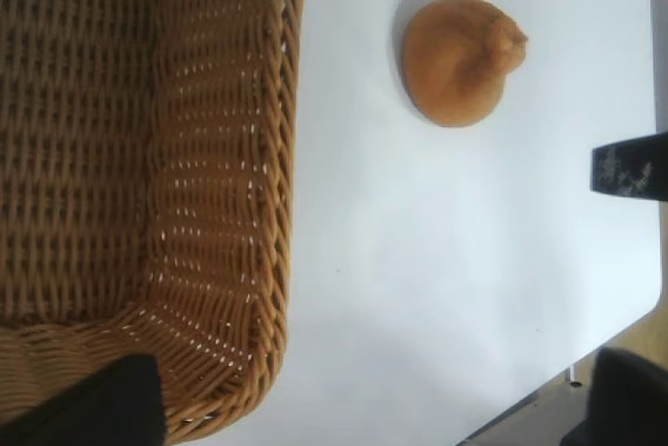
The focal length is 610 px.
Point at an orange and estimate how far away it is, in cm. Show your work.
Position in the image: (459, 60)
Edge pixels: (395, 64), (522, 64)
Size in pixels = 522 − 395 = 127 px
Real size ≈ 8.7 cm
Distance from the camera = focal length × real size ÷ size in pixels = 610 × 8.7 ÷ 127 = 41.8 cm
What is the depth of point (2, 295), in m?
0.260
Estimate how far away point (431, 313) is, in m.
0.469
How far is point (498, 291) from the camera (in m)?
0.522
